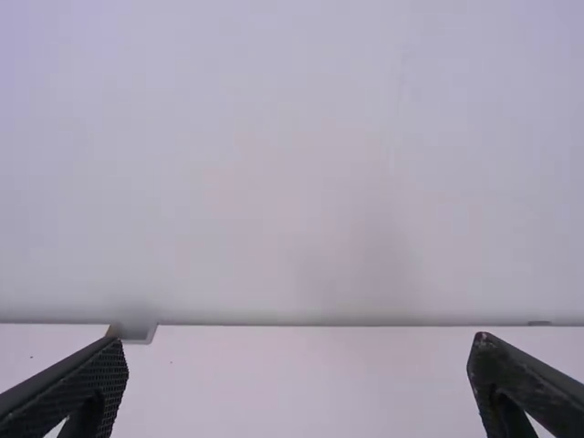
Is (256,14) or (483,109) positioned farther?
(483,109)

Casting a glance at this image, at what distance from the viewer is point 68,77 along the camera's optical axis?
0.348 meters

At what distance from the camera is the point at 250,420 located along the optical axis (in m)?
0.390

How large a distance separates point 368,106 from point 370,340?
0.302 meters

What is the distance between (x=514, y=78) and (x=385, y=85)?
0.413 ft

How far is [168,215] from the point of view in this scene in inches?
16.88

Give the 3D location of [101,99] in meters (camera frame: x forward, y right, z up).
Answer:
(0.359, -0.194, 0.125)

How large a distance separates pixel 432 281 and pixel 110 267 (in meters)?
0.429

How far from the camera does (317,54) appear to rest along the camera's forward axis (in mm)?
337

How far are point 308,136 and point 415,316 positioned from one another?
306 mm

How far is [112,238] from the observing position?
44.7 centimetres

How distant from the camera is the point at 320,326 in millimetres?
521

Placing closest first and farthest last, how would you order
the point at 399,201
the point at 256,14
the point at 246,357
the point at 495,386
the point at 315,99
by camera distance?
the point at 495,386
the point at 256,14
the point at 315,99
the point at 399,201
the point at 246,357

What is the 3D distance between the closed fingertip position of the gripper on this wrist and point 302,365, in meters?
0.381

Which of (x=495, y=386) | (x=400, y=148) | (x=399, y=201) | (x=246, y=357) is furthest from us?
(x=246, y=357)

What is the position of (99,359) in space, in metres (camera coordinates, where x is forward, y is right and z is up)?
(0.083, -0.045, -0.032)

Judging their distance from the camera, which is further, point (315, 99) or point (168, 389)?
point (168, 389)

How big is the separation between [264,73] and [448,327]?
16.87 inches

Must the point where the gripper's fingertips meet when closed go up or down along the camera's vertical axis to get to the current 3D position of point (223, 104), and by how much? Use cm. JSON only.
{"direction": "up", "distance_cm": 15.5}

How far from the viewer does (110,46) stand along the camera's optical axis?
334 mm

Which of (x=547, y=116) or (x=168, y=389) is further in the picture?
(x=168, y=389)

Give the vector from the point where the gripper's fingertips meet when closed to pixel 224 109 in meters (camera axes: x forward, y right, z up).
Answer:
(0.269, -0.070, 0.150)

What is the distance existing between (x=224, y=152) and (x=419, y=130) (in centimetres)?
20.8

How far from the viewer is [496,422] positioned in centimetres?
8.2

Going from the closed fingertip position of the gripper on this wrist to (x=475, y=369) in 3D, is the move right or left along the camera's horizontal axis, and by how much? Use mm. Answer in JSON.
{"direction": "right", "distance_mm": 46}

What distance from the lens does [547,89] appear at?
353 mm

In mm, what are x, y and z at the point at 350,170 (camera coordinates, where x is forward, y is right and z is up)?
(397, 64, 59)
